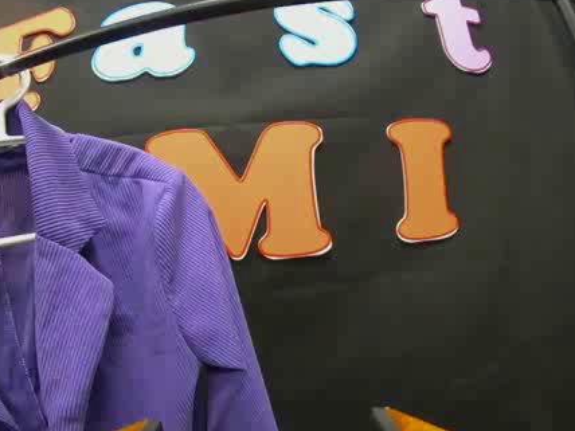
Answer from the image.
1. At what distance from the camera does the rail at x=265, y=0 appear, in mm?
307
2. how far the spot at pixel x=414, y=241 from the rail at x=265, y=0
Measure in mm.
740
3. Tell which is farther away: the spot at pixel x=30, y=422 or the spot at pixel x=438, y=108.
spot at pixel x=438, y=108
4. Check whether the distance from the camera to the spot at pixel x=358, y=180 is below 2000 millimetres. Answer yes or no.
Yes
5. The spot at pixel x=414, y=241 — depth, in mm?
932
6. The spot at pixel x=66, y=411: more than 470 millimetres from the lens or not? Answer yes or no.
No
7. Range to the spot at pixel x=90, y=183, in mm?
389
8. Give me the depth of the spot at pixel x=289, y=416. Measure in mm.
911
